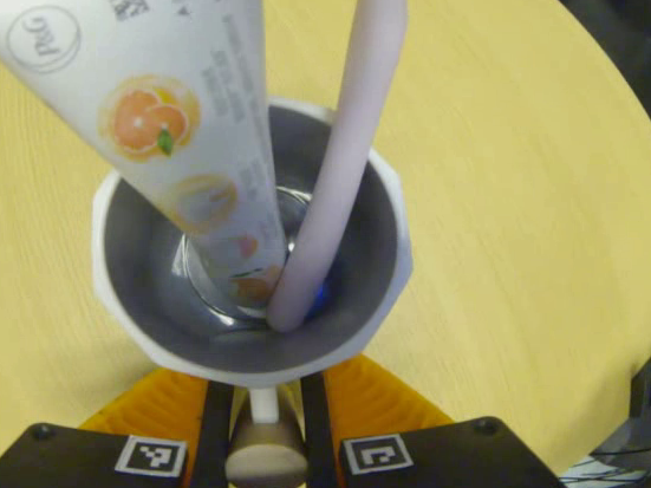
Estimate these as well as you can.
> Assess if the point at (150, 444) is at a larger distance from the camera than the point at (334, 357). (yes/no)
no
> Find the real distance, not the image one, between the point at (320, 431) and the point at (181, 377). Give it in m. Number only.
0.047
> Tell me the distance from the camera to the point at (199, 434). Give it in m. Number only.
0.081
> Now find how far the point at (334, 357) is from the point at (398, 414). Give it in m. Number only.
0.027
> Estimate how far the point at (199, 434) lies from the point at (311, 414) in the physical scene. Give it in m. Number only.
0.030
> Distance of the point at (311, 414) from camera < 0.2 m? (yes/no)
yes
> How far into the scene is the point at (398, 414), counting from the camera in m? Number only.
0.092
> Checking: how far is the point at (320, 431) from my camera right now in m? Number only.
0.085
